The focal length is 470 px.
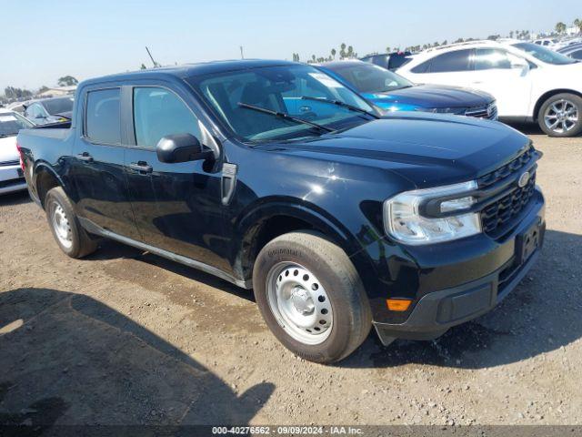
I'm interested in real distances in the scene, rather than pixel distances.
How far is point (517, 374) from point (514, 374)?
2 centimetres

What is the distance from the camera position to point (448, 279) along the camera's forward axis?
2.46 m

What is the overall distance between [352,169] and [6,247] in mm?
5290

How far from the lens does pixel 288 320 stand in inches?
123

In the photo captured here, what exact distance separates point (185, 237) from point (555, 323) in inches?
104

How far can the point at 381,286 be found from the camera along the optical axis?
2.55 m

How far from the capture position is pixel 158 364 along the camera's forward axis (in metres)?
3.22

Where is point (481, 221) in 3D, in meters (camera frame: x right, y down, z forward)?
(1.03, 0.02, 2.57)

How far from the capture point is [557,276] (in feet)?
12.2

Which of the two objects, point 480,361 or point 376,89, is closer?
point 480,361

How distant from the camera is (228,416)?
2.68 m

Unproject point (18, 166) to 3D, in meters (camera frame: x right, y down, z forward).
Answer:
(-4.70, -0.90, 8.19)

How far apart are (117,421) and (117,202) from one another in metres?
1.95

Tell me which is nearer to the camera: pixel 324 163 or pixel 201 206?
pixel 324 163

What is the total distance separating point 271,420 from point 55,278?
3.27 meters

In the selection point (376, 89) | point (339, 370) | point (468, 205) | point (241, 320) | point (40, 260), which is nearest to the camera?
point (468, 205)

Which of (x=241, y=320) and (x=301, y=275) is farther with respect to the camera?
(x=241, y=320)

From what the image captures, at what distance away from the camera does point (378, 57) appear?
1447 centimetres

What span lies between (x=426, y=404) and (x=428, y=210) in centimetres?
108

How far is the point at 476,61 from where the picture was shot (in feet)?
30.3

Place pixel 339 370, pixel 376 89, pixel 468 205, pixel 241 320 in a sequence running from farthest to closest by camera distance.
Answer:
pixel 376 89, pixel 241 320, pixel 339 370, pixel 468 205

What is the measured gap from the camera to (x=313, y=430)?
2.52m

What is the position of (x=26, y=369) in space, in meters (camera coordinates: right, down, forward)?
(-1.86, 1.06, 3.34)
